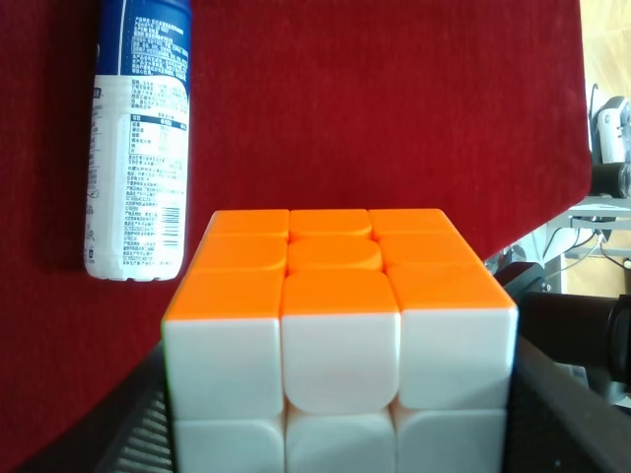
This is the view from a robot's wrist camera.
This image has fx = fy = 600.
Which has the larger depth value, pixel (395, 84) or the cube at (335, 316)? pixel (395, 84)
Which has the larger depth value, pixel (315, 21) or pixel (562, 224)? pixel (562, 224)
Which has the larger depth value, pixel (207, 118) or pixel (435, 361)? pixel (207, 118)
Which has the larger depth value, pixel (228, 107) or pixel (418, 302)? pixel (228, 107)
